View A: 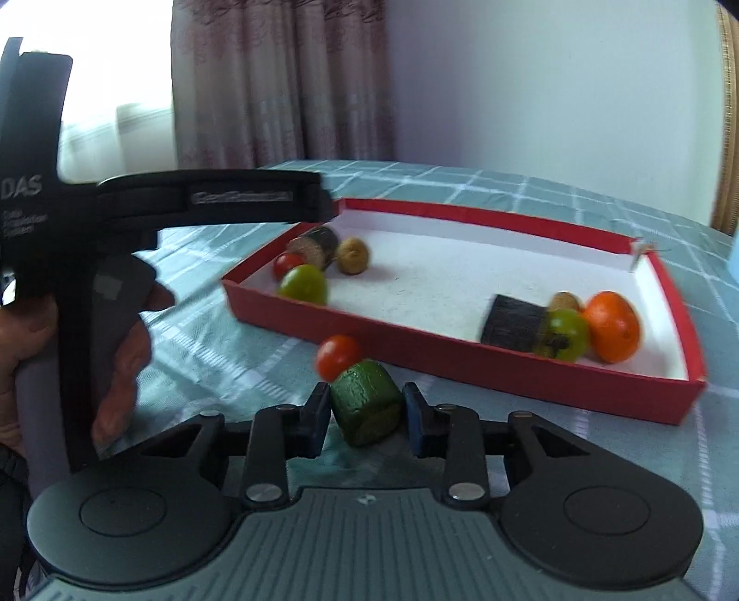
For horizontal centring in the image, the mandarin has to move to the left.
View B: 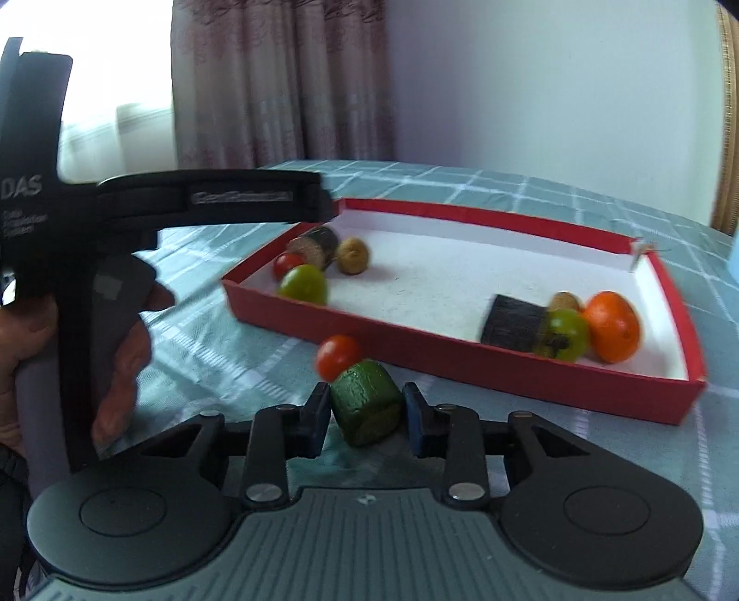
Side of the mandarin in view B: right.
